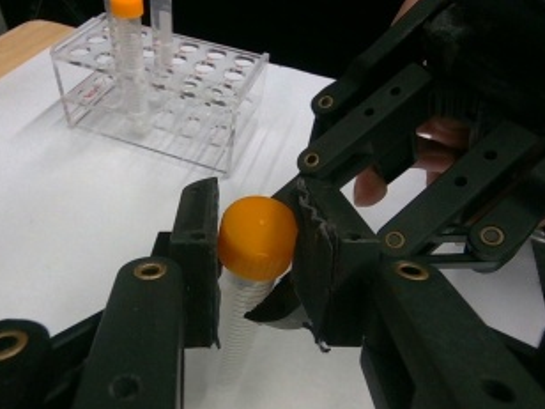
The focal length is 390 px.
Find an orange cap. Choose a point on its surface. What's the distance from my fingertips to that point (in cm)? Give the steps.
Where the fingertips would meet: pixel (256, 221), depth ≈ 11.2 cm
Orange cap: pixel (259, 223), depth ≈ 8.9 cm
Forward = object depth − fingertip depth = 8.9 − 11.2 = -2.3 cm
Right of the fingertips ≈ -0.2 cm
Down from the fingertips ≈ -0.1 cm
Total distance = √(forward² + right² + down²) = √((-2.3)² + (-0.2)² + (-0.1)²) = 2.3 cm
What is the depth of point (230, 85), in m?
0.29
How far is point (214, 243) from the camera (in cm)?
7.9
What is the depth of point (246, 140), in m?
0.34
